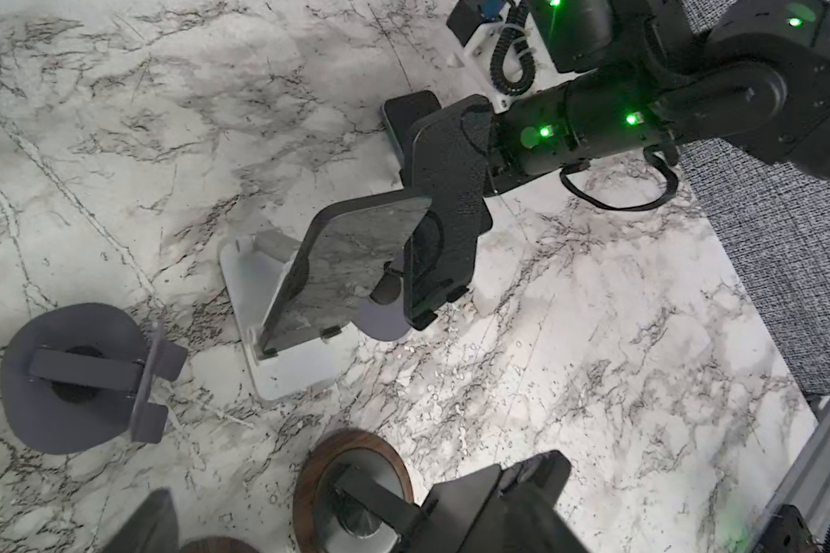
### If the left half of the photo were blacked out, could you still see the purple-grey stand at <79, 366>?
no

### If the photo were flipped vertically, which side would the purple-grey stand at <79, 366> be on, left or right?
left

